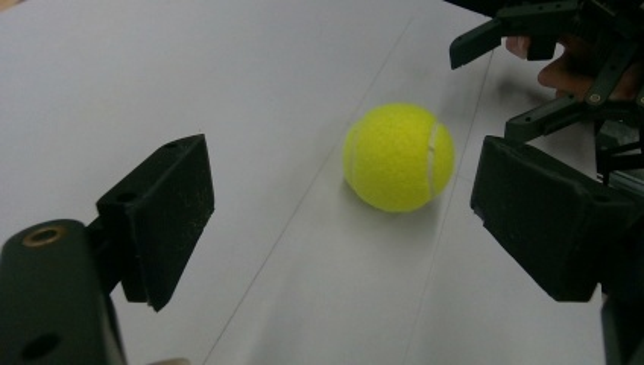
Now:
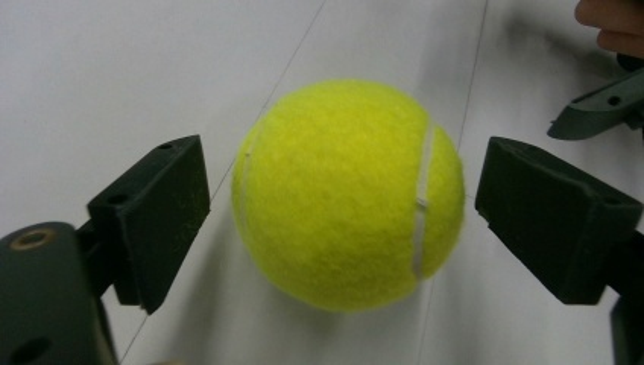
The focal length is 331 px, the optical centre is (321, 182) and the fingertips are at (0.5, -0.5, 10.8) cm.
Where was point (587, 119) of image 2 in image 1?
[517, 130]
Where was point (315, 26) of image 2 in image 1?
[376, 82]
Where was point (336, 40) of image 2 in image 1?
[388, 90]
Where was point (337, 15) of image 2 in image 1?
[389, 76]
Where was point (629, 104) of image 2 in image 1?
[536, 120]
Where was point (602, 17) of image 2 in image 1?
[553, 81]
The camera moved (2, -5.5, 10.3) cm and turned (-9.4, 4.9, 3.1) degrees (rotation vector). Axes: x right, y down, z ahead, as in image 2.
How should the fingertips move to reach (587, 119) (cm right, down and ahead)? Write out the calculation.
Same point in image 1: (517, 130)
Lens distortion: small
Corrected for the turn = (517, 130) rotated by (9.4, -4.9, -3.1) degrees = (483, 66)
Disparity in x = 483 - 587 = -104 px
Pixels from centre = 483 - 321 = 162 px
Depth = (focal length * move right - pixels from centre * move ahead) / disparity = (331 * 2 - 162 * 10.3) / (-104) = (662 - 1668.6) / (-104) = -1006.6 / (-104) = 9.7 cm
Right of the camera = (x - centre x) * depth / focal length = (587 - 321) * 9.7 / 331 = 7.8 cm
Down from the camera = (y - centre y) * depth / focal length = (119 - 182) * 9.7 / 331 = -1.8 cm
Offset = (right, down, depth) - fingertips = (7.8, -1.8, 9.7) - (0.5, -0.5, 10.8) = (7.3, -1.3, -1.1) cm
Between the fingers? no
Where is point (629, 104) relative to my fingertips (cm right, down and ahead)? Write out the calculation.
Same point in image 1: (536, 120)
Lens distortion: small
Corrected for the turn = (536, 120) rotated by (9.4, -4.9, -3.1) degrees = (502, 55)
Disparity in x = 502 - 629 = -127 px
Pixels from centre = 502 - 321 = 181 px
Depth = (focal length * move right - pixels from centre * move ahead) / disparity = (331 * 2 - 181 * 10.3) / (-127) = (662 - 1864.3) / (-127) = -1202.3 / (-127) = 9.5 cm
Right of the camera = (x - centre x) * depth / focal length = (629 - 321) * 9.5 / 331 = 8.8 cm
Down from the camera = (y - centre y) * depth / focal length = (104 - 182) * 9.5 / 331 = -2.2 cm
Offset = (right, down, depth) - fingertips = (8.8, -2.2, 9.5) - (0.5, -0.5, 10.8) = (8.3, -1.7, -1.3) cm
Between the fingers? no
